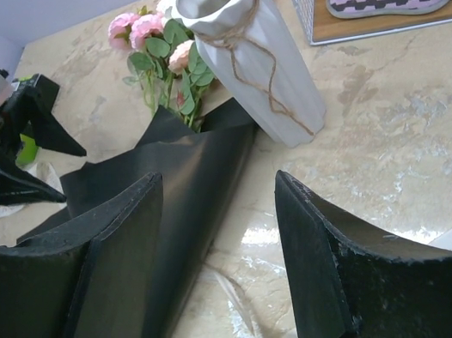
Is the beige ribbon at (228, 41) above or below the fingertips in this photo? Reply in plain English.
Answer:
In the photo, the beige ribbon at (228, 41) is above the fingertips.
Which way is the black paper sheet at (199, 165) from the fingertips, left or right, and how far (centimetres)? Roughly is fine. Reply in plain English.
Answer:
The left-right offset of the black paper sheet at (199, 165) with respect to the end effector is 2 centimetres to the left.
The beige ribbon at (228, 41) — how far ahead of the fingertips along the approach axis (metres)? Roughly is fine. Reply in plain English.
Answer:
The fingertips would come level with the beige ribbon at (228, 41) after a forward move of 0.14 metres.
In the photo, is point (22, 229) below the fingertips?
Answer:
Yes.
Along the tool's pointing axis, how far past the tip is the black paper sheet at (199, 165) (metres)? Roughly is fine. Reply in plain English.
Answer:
Along the gripper's pointing direction, the black paper sheet at (199, 165) lies ahead of the fingertips by 0.15 metres.
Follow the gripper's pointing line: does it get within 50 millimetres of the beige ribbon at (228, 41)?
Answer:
yes
